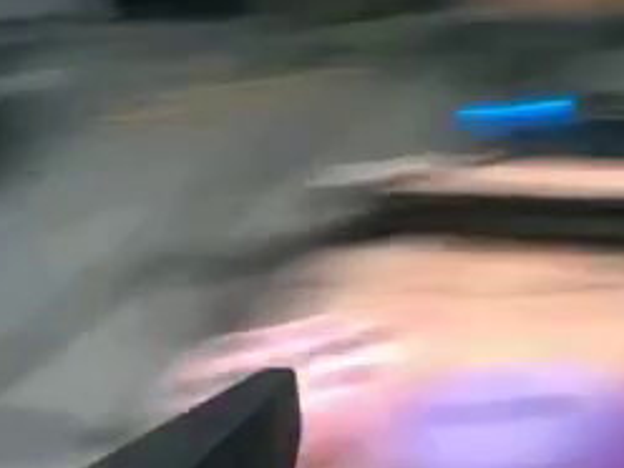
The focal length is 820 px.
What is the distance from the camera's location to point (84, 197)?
3.352 metres

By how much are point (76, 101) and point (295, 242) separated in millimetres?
4094

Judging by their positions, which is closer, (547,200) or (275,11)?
(547,200)

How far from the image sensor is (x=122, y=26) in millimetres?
5159

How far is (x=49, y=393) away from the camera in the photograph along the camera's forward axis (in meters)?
2.137

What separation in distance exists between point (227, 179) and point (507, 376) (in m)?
2.998

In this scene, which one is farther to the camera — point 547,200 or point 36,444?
point 36,444

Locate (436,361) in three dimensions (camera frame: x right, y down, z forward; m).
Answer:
(0.079, 0.081, 0.509)

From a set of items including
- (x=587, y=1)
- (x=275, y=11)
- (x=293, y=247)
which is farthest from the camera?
(x=275, y=11)

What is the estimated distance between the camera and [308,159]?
11.100 ft

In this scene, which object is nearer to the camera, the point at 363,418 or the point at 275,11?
the point at 363,418

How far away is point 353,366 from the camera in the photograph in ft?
1.216

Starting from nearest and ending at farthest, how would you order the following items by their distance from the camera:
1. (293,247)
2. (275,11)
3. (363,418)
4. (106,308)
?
(363,418) → (293,247) → (106,308) → (275,11)

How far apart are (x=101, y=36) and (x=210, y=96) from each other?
107.5cm

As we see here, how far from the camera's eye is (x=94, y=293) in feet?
8.503

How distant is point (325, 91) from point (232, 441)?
417.1 centimetres

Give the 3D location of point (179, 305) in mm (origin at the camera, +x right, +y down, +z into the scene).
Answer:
(-361, 207, 2434)

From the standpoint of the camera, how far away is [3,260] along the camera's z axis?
115.54 inches

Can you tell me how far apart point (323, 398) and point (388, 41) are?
445.6 cm

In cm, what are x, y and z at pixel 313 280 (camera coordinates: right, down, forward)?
(0.3, 3.5, 61.9)

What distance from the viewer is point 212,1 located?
16.205ft

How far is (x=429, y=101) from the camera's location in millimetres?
3870

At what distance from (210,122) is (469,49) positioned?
146.2 centimetres
